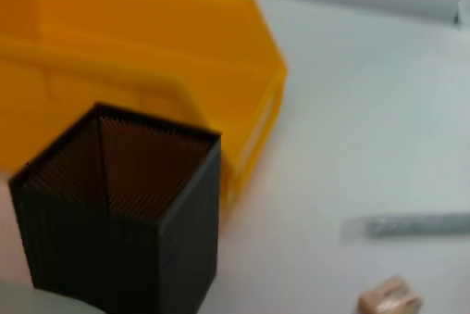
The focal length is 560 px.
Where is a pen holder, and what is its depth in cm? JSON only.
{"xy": [117, 204], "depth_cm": 33.5}
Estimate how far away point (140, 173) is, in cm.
31.9
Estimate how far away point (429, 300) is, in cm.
35.0
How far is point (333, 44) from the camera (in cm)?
62.7
